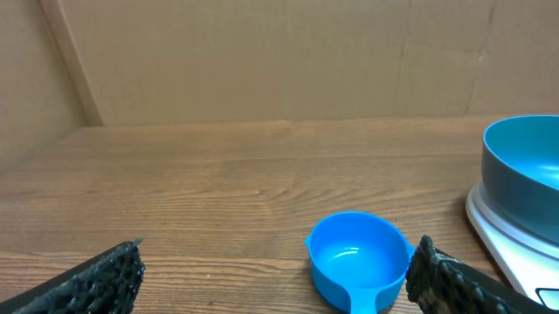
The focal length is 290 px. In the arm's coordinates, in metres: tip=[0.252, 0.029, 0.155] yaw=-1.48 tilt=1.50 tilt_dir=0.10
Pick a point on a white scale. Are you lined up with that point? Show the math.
White scale: pixel (525, 254)
Where the gripper would land if lowered vertically: below the image
Gap right in the image ≈ 0.216 m
Gap up in the image ≈ 0.113 m
Image right, in the arm's axes = (cos(yaw), sin(yaw)) = (cos(-1.48), sin(-1.48)) = (0.091, -0.996)
Image up, in the arm's axes = (-sin(yaw), cos(yaw)) = (0.996, 0.091)
Move = gap right · image right + gap up · image up = 0.216 · (0.091, -0.996) + 0.113 · (0.996, 0.091) = (0.132, -0.205) m
New position = tip + move = (0.252, 0.029) + (0.132, -0.205) = (0.384, -0.176) m
Distance to move = √(0.132² + (-0.205)²) = 0.244 m
Lined up (within 0.02 m)? 0.244 ≥ 0.02, so no
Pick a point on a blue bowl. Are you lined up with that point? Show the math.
Blue bowl: pixel (521, 138)
Where the gripper would land if lowered vertically: below the image
Gap right in the image ≈ 0.270 m
Gap up in the image ≈ 0.224 m
Image right, in the arm's axes = (cos(yaw), sin(yaw)) = (cos(-1.48), sin(-1.48)) = (0.091, -0.996)
Image up, in the arm's axes = (-sin(yaw), cos(yaw)) = (0.996, 0.091)
Move = gap right · image right + gap up · image up = 0.270 · (0.091, -0.996) + 0.224 · (0.996, 0.091) = (0.248, -0.249) m
New position = tip + move = (0.252, 0.029) + (0.248, -0.249) = (0.500, -0.220) m
Distance to move = √(0.248² + (-0.249)²) = 0.351 m
Lined up (within 0.02 m)? 0.351 ≥ 0.02, so no
